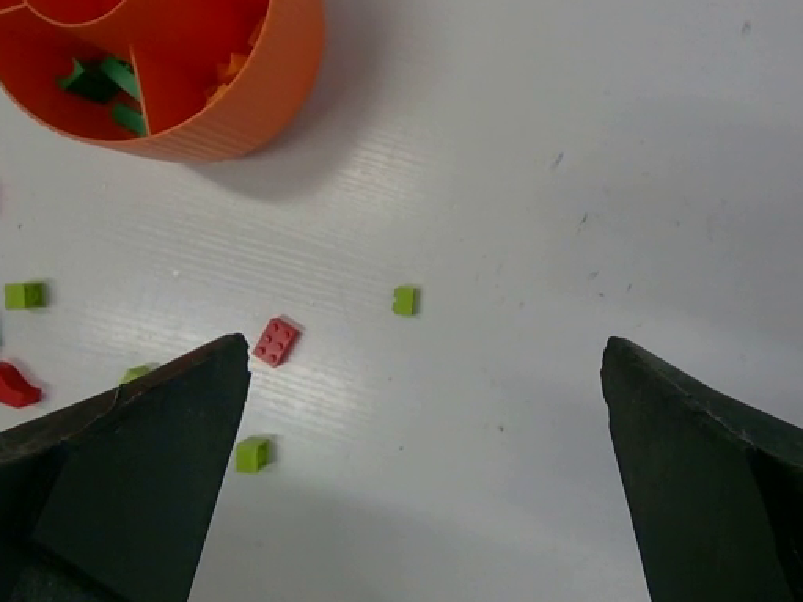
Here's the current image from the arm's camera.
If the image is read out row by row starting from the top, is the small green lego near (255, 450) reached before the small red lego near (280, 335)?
no

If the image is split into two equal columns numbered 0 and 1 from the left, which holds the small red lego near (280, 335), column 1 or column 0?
column 0

